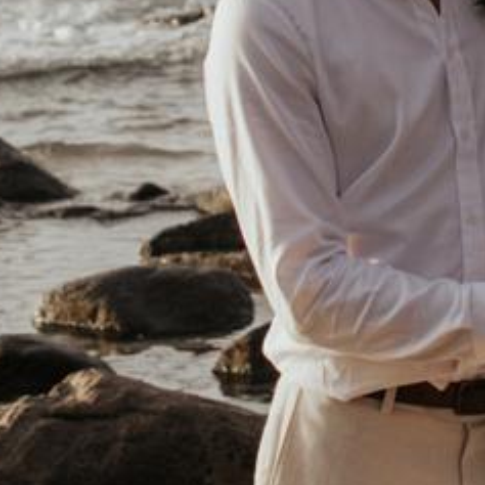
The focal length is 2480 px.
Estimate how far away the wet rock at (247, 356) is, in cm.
1194.1
